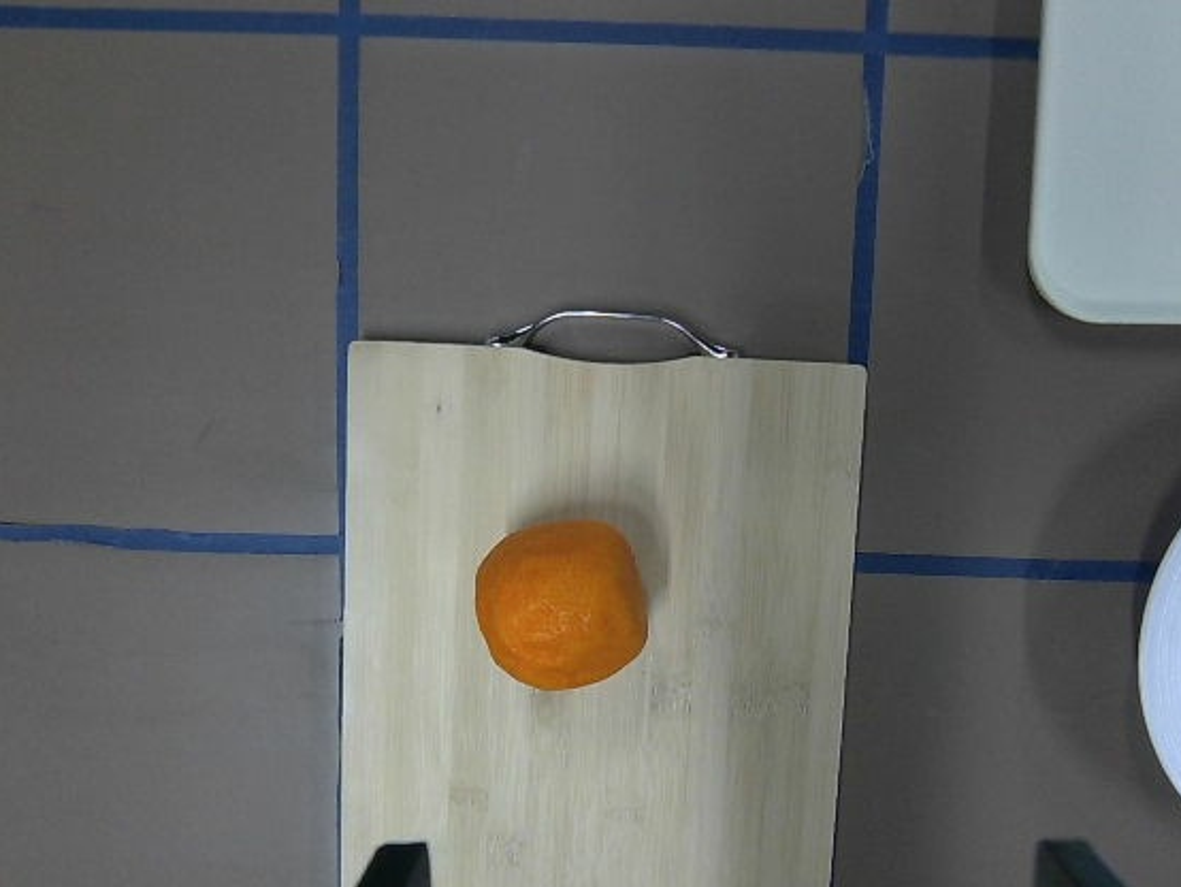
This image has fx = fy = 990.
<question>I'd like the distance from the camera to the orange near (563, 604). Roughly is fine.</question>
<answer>41 cm, roughly.</answer>
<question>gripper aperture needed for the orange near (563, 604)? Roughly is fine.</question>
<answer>I'd say 7 cm.</answer>
